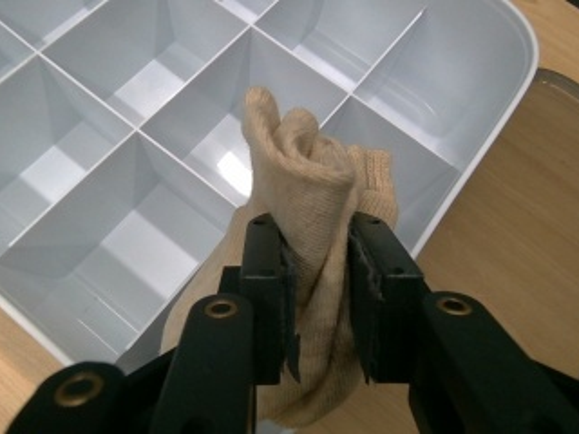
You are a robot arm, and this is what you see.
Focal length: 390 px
As for the spot at pixel (4,113) and the sock at (313,217), the farther away is the spot at pixel (4,113).
As for the spot at pixel (35,93) and the spot at pixel (493,201), the farther away is the spot at pixel (493,201).
As for the spot at pixel (89,237) and the spot at pixel (187,33), the farther away is the spot at pixel (187,33).
In this image, the depth of the spot at pixel (189,28) is roughly 23 cm.
The spot at pixel (178,255) lies at roughly 21 cm from the camera.
Taking depth into account, the spot at pixel (178,255) and the sock at (313,217) are 14 cm apart.
